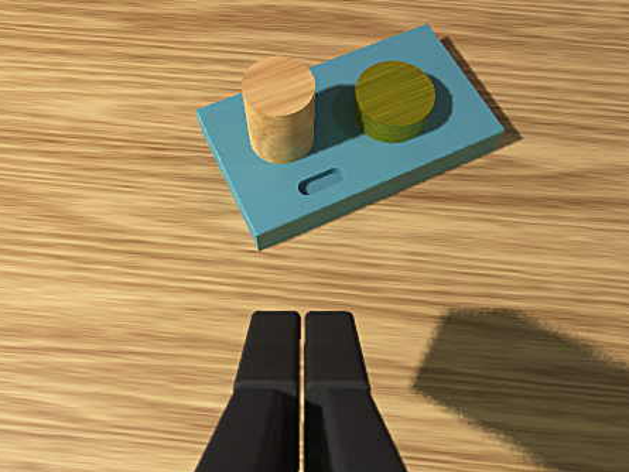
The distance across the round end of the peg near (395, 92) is 3cm.
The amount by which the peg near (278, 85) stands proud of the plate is 3cm.
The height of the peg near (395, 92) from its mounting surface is 1cm.
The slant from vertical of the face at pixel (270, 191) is 90°.
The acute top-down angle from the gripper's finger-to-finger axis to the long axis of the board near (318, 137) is 26°.
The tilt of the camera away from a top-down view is 24°.
